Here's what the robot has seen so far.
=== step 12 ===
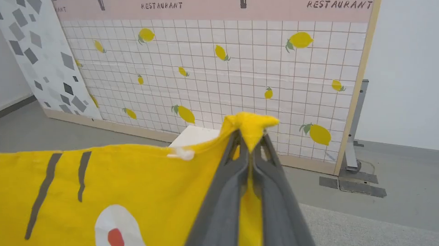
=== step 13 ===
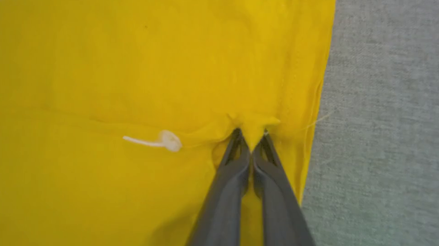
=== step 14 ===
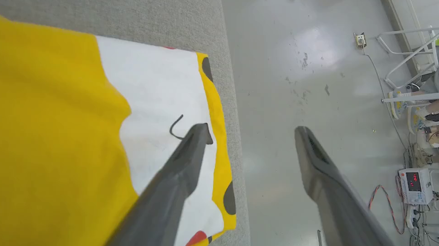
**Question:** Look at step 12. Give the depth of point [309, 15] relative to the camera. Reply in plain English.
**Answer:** The depth is 63 cm.

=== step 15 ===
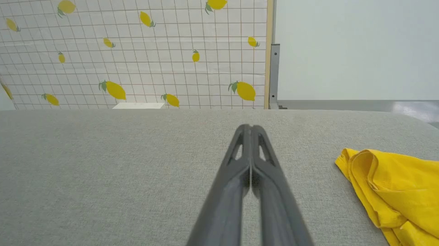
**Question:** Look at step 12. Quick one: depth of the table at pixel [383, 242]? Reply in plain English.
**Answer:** About 35 cm from the camera.

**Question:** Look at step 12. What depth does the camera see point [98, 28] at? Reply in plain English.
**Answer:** It's 98 cm away.

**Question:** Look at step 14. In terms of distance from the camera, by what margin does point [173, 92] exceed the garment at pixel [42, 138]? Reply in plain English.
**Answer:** My estimate is 7 cm.

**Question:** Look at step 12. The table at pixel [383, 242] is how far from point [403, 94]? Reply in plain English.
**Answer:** Somewhere around 69 cm.

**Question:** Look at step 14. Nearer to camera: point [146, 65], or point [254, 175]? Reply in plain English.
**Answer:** Point [146, 65], by the look of it.

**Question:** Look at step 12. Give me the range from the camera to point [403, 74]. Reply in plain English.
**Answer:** 75 cm.

